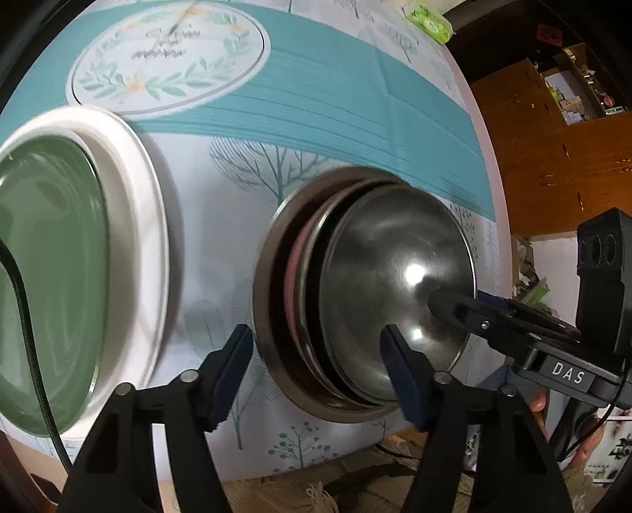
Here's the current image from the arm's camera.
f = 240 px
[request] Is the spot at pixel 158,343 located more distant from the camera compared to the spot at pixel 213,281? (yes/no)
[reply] No
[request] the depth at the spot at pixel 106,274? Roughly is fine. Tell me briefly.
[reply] Roughly 8 cm from the viewpoint.
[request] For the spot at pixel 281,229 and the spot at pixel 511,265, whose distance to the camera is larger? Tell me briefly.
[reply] The spot at pixel 511,265, by depth.
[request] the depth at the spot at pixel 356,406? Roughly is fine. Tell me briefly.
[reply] About 12 cm from the camera.
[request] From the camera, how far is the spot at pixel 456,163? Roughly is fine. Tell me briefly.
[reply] About 27 cm.
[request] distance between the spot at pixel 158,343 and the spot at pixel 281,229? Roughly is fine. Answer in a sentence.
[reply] My estimate is 9 cm.
